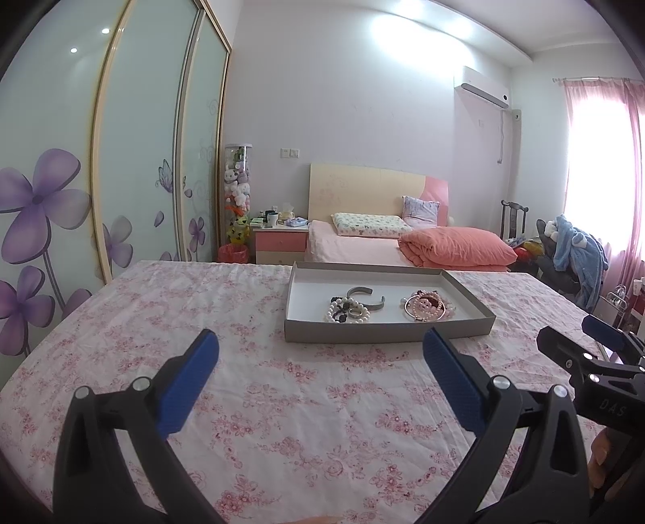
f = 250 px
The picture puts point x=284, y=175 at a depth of 224 centimeters.
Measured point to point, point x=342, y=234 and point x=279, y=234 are 53 centimeters apart.
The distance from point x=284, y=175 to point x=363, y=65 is 145 centimeters.
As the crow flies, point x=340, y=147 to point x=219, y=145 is 116 centimeters.
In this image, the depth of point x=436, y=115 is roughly 213 centimeters.
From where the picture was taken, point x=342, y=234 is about 196 centimeters away.
